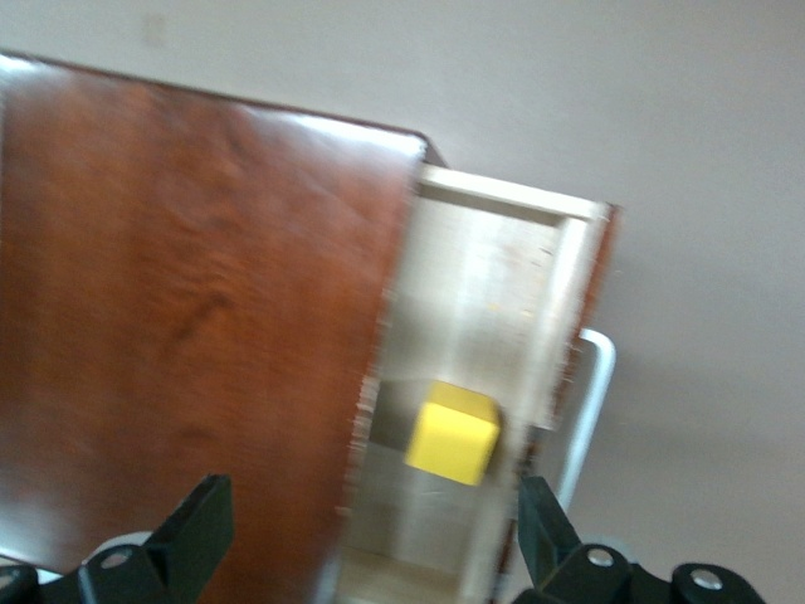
To be in line with the block, the fingertips should slide 4.4cm right.
The along-axis distance from the fingertips to the block works out to 15.8cm.
